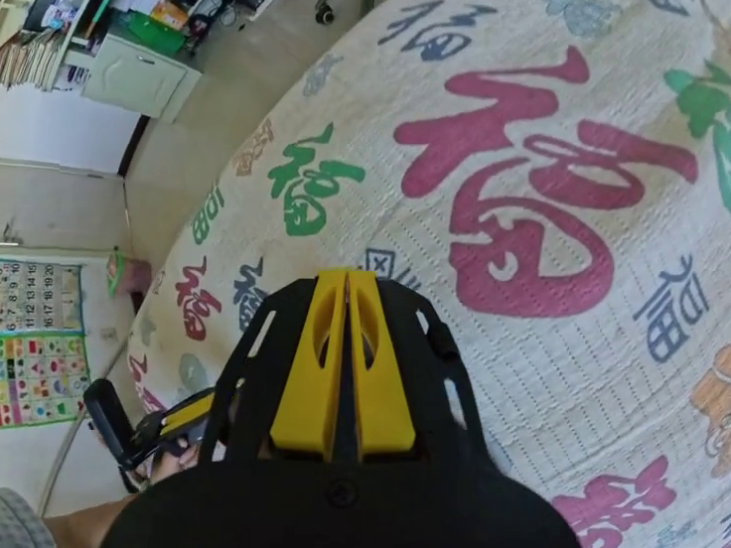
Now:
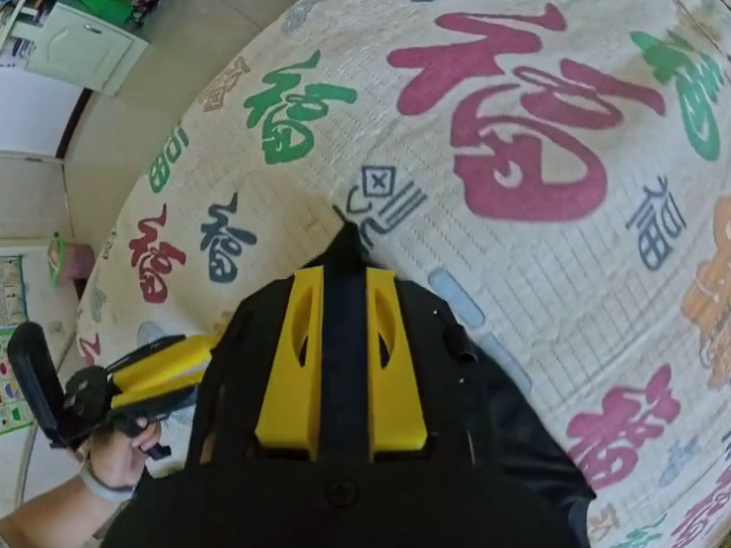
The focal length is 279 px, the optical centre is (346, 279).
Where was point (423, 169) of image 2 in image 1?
[420, 256]
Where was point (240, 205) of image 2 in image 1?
[265, 270]
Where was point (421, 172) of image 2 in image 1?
[418, 259]
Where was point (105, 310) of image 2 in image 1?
[154, 337]
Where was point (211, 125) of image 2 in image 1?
[242, 190]
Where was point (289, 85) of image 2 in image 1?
[305, 160]
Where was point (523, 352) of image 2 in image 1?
[506, 436]
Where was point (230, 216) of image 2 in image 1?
[257, 278]
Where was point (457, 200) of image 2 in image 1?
[449, 290]
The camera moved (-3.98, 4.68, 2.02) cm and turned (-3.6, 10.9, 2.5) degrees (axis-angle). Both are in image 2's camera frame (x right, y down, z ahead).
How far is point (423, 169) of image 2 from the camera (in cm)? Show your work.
Same point in image 1: (420, 256)
Lens distortion: too large to triangulate
Estimated depth ≈ 18.7 cm
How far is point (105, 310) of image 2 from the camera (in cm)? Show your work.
Same point in image 1: (154, 337)
Lens distortion: too large to triangulate
Estimated depth ≈ 34.3 cm
